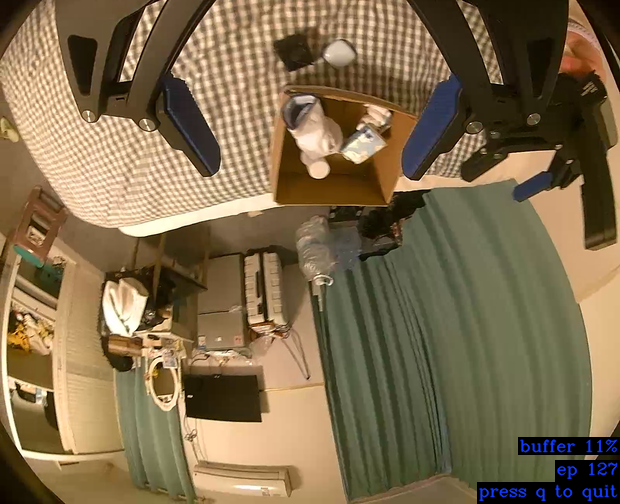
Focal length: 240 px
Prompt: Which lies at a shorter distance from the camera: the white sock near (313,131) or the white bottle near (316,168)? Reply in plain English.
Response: The white sock is nearer the lens.

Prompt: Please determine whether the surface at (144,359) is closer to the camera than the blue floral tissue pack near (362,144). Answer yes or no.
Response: no

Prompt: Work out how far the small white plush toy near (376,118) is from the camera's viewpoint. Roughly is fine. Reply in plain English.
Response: About 36cm from the camera.

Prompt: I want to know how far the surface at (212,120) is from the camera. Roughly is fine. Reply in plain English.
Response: I'd estimate 33cm.

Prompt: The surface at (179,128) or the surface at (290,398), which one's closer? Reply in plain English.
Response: The surface at (179,128) is in front.

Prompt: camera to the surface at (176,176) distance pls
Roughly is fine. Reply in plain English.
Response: Looks like 40cm.

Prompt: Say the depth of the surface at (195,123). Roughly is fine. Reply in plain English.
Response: It's 8cm away.

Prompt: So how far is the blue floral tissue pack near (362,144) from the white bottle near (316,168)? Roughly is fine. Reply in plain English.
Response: roughly 10cm

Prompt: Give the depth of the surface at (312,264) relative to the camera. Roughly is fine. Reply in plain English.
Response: Looks like 157cm.

